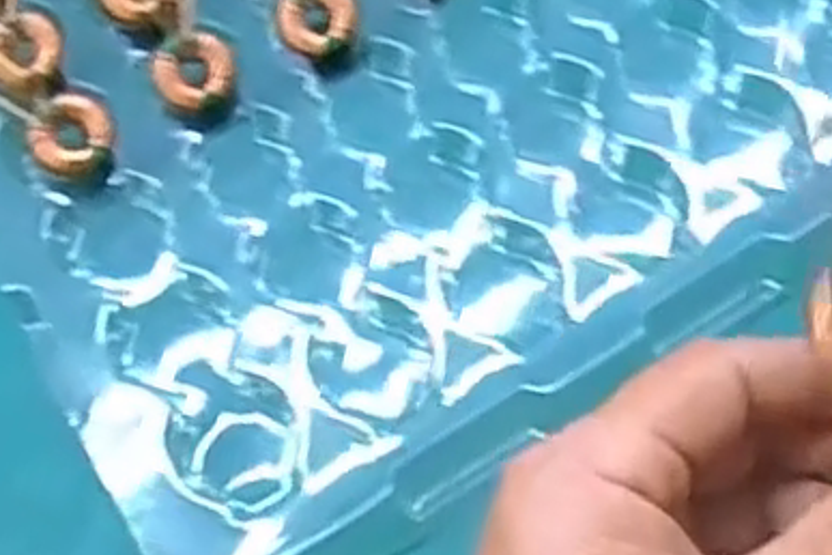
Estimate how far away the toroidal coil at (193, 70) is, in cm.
35.0
